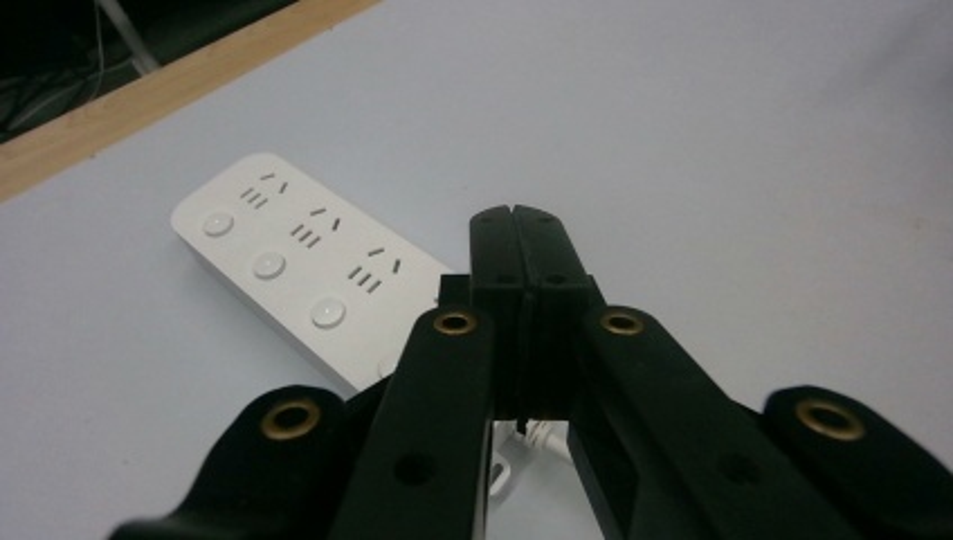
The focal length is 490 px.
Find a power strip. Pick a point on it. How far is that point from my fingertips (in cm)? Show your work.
Where the fingertips would meet: at (498, 249), depth ≈ 10.8 cm
Power strip: at (300, 264), depth ≈ 23.4 cm
Forward = object depth - fingertip depth = 23.4 - 10.8 = 12.6 cm
Right of the fingertips ≈ -8.9 cm
Down from the fingertips ≈ 0.2 cm
Distance = √(forward² + right² + down²) = √(12.6² + (-8.9)² + 0.2²) = 15.4 cm
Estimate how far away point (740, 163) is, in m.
0.297
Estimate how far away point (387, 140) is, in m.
0.325
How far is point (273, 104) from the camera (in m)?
0.353
